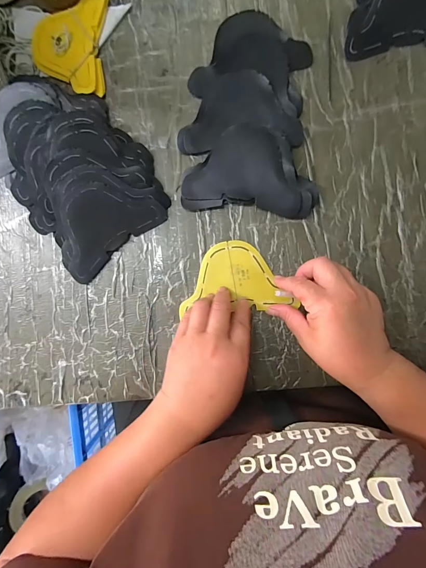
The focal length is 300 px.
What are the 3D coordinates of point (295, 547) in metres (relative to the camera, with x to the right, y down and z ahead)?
(0.050, 0.161, 0.196)

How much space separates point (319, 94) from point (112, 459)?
0.45m

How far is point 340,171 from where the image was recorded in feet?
1.15

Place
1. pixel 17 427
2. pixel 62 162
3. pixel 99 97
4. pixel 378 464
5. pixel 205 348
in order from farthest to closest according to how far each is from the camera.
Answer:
1. pixel 17 427
2. pixel 99 97
3. pixel 62 162
4. pixel 205 348
5. pixel 378 464

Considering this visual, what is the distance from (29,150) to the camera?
326 mm

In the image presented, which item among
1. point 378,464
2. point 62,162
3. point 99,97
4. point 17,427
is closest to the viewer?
point 378,464

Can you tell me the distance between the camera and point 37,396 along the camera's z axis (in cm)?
36.1

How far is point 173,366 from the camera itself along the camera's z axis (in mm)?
297

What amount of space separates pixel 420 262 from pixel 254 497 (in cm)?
28.8

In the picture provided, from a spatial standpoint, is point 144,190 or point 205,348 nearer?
point 205,348

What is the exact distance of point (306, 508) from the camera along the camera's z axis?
213 mm

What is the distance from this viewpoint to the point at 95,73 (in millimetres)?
354

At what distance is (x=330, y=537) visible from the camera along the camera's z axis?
198 mm

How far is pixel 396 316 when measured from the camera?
1.128 ft

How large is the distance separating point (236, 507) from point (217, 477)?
25 mm

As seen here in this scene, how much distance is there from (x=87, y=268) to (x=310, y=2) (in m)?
0.41

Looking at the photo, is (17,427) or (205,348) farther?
(17,427)

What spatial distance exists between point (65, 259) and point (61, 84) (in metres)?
0.23

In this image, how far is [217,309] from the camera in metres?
0.30

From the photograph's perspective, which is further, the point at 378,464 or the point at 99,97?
the point at 99,97

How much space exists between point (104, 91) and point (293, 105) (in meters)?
0.23

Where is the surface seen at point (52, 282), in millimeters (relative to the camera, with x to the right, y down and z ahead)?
(-202, -2, 367)

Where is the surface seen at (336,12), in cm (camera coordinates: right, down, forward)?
(14.3, -31.8, 34.9)
